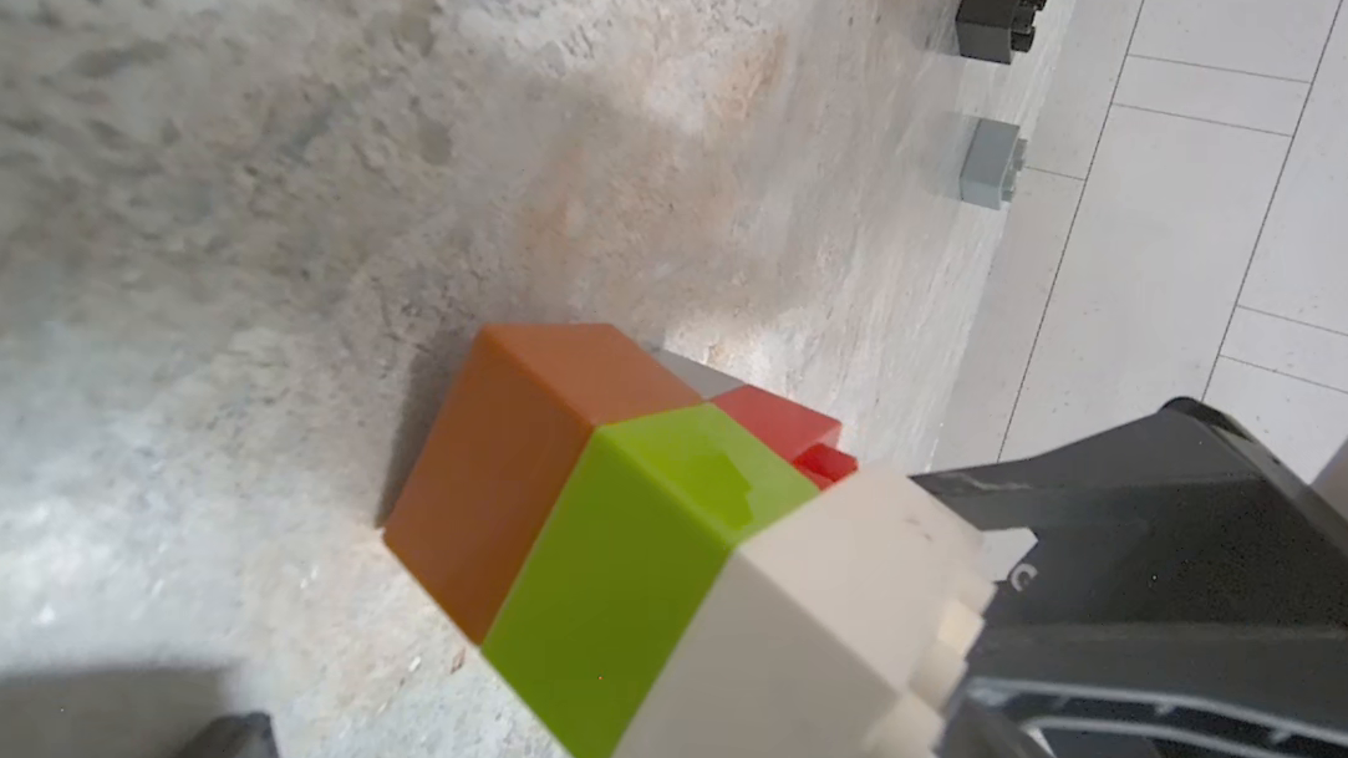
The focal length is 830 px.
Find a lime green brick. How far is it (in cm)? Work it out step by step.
Pixel: (677, 488)
Edge pixels: (551, 510), (690, 618)
Size in pixels = sqrt((690 - 551)^2 + (618 - 510)^2) = 176 px
Actual size: about 1.8 cm
Distance = focal length * actual size / size in pixels = 830 * 1.8 / 176 = 8.5 cm
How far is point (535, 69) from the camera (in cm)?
10.6
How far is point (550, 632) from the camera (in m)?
0.090
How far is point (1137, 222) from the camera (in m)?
0.678
